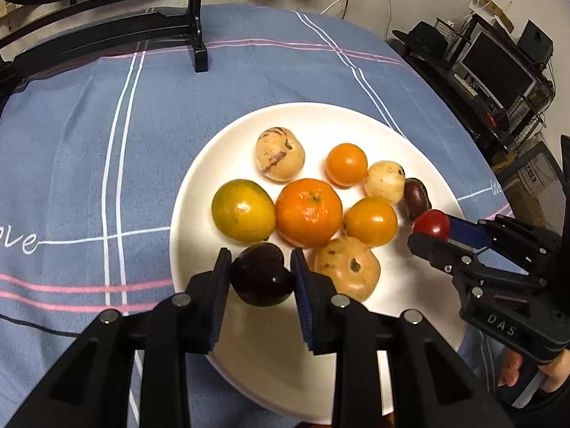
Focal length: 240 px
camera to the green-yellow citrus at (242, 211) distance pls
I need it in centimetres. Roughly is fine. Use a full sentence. Along the camera's viewing axis, the green-yellow citrus at (242, 211) is 14 centimeters out.
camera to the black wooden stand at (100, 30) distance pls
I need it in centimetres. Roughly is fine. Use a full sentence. Along the camera's viewing axis, the black wooden stand at (100, 30) is 23 centimeters out.
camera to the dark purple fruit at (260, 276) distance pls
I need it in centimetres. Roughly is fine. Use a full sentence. Along the camera's viewing axis, the dark purple fruit at (260, 276) is 10 centimeters out.
